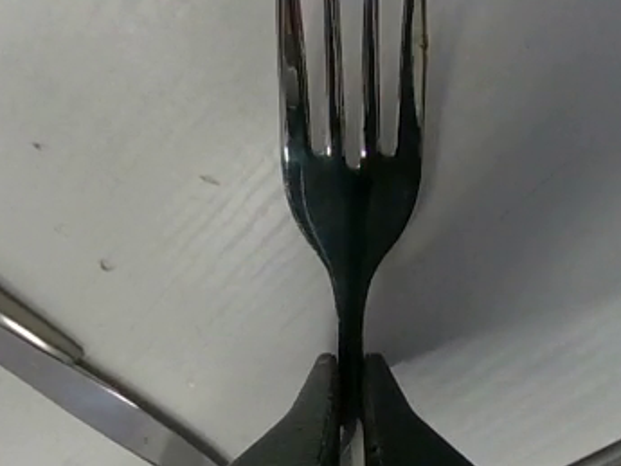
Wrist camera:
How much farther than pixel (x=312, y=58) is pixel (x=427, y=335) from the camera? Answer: Approximately 3.0 cm
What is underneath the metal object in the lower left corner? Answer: A pale, whitish surface
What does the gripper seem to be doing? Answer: Grasping a fork
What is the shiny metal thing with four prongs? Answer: A fork
